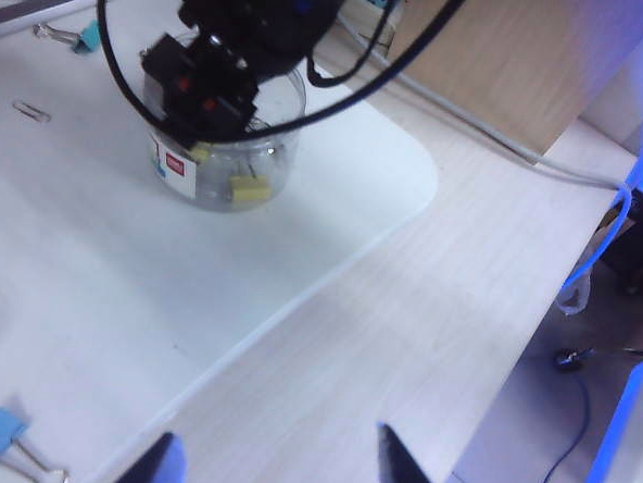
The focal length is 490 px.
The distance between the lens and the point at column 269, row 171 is 32 cm.
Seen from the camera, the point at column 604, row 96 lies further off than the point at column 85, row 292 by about 27 cm.
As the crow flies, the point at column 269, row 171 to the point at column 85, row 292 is 13 cm.
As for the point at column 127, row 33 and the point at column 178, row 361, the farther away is the point at column 127, row 33.
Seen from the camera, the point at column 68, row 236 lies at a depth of 30 cm.
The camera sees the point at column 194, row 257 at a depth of 31 cm.
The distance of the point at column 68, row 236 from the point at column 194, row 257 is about 7 cm.
